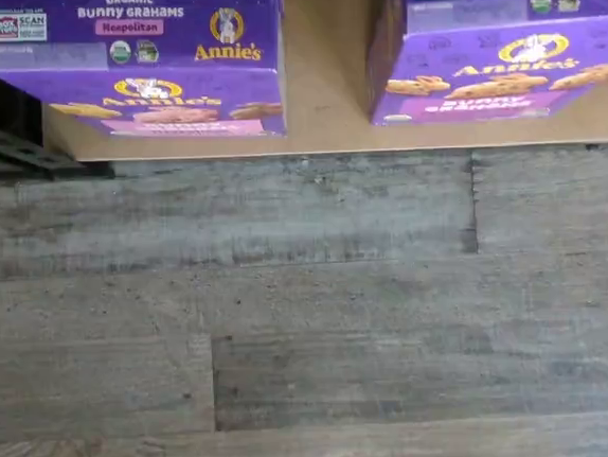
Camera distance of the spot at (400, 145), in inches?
19.9 inches, roughly.

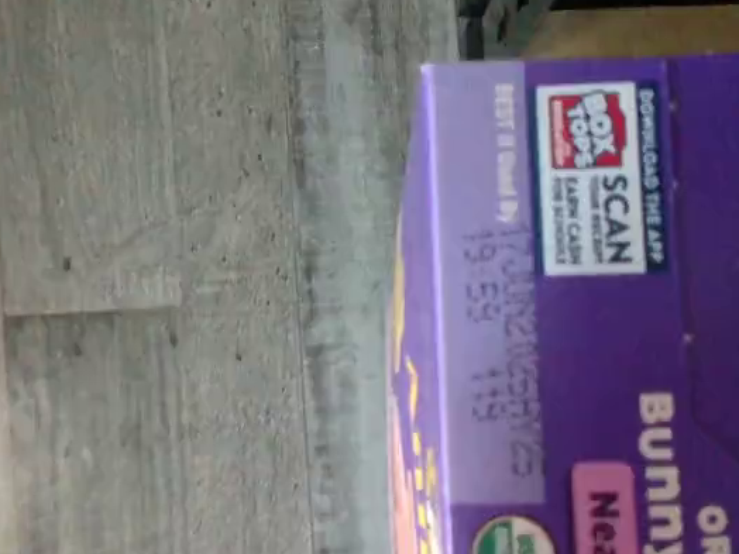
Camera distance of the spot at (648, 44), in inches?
13.7 inches, roughly.

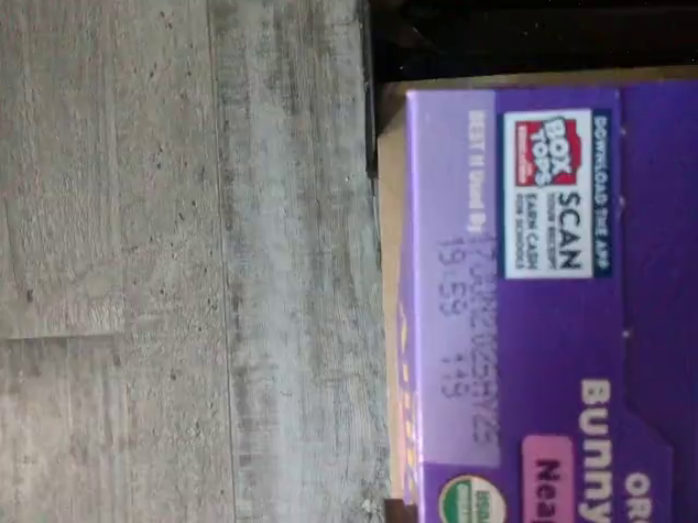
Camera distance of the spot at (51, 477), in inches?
14.8 inches, roughly.

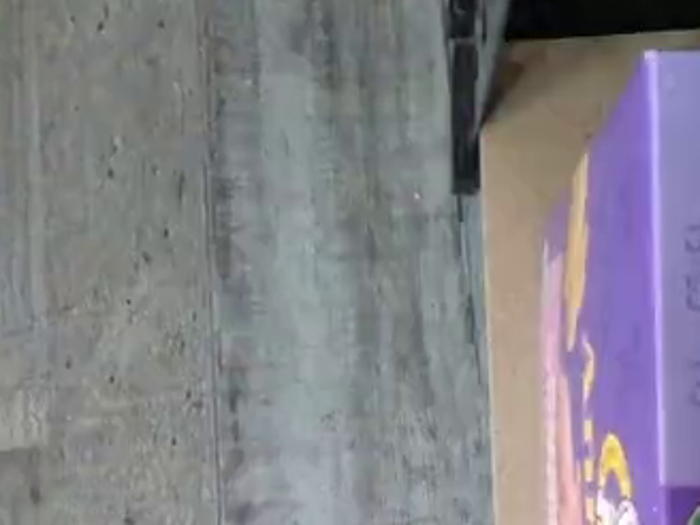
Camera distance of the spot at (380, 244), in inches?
17.4 inches, roughly.

